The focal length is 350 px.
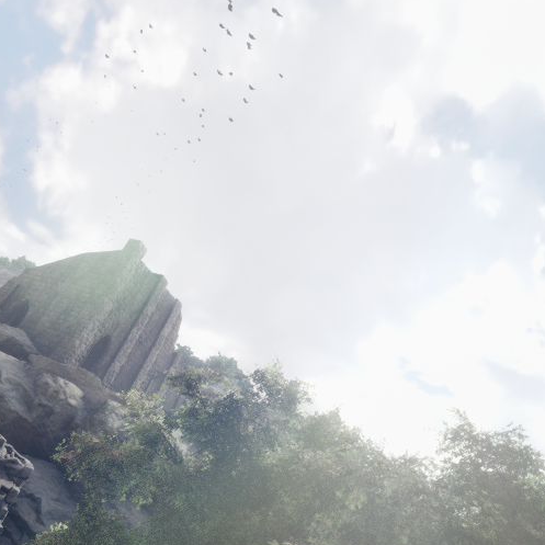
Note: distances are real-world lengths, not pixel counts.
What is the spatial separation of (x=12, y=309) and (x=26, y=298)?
1.42 m

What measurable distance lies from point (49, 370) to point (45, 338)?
6.63 metres

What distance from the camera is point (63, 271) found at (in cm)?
3054

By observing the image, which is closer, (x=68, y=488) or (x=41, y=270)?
(x=68, y=488)

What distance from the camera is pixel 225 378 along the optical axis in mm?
11574

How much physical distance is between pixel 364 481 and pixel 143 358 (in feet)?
107

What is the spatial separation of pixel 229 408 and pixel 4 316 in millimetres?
28490

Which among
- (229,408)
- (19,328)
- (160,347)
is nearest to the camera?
(229,408)

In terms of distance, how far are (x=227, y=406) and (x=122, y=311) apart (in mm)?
23389

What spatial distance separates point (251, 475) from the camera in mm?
9100

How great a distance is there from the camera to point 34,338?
1041 inches

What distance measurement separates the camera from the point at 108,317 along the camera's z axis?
28746 millimetres

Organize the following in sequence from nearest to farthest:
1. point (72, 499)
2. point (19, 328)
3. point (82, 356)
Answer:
point (72, 499), point (19, 328), point (82, 356)

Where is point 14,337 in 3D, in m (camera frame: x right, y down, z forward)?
(-17.45, 4.40, 22.41)

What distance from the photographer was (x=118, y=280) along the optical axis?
28.9 metres

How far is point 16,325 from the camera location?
2808 centimetres

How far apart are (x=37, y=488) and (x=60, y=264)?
20710 mm

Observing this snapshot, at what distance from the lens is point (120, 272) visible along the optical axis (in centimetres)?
2902

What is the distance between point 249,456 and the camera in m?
9.58

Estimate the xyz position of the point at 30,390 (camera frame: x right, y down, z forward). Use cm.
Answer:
(-1400, 684, 1899)

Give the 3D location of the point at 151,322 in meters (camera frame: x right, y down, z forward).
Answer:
(-12.37, 5.20, 34.60)

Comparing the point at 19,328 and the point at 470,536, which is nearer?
the point at 470,536

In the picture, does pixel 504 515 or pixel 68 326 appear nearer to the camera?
pixel 504 515
